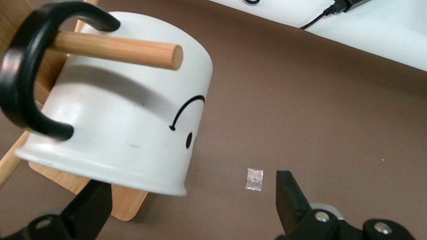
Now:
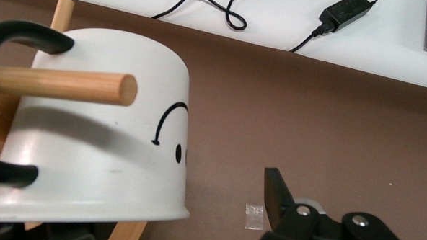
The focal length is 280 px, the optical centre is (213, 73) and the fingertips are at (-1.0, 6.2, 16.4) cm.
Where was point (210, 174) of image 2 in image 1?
[216, 138]
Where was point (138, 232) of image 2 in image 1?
[143, 195]
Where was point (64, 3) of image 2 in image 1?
out of view
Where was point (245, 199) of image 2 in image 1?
[247, 163]
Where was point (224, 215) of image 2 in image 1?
[227, 175]
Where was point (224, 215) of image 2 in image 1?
[227, 176]
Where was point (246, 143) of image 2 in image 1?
[251, 113]
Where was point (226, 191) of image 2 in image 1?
[230, 154]
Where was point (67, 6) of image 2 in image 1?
out of view
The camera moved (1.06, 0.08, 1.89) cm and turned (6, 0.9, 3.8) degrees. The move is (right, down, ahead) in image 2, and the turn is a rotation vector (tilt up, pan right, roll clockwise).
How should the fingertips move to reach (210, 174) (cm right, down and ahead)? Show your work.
In image 1: (216, 138)
Lens distortion: small
With the camera's turn undone = (216, 138) rotated by (-6, -0.9, -3.8) degrees = (217, 170)
Disparity in x = 217 − 210 = 7 px, too small to triangulate
Estimated depth ≈ 38.9 cm
Right of the camera ≈ -0.4 cm
Down from the camera ≈ 14.2 cm
Offset = (right, down, depth) − fingertips = (-0.4, 14.2, 38.9) − (-1.0, 6.2, 16.4) = (0.6, 8.0, 22.5) cm
Would the fingertips close on that exact spot? no
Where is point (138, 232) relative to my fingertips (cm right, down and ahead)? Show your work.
In image 1: (143, 195)
Lens distortion: small
With the camera's turn undone = (143, 195) rotated by (-6, -0.9, -3.8) degrees = (144, 237)
Disparity in x = 144 − 138 = 6 px, too small to triangulate
Estimated depth ≈ 33.4 cm
Right of the camera ≈ -9.0 cm
Down from the camera ≈ 19.2 cm
Offset = (right, down, depth) − fingertips = (-9.0, 19.2, 33.4) − (-1.0, 6.2, 16.4) = (-8.0, 13.0, 17.0) cm
Would the fingertips close on that exact spot? no
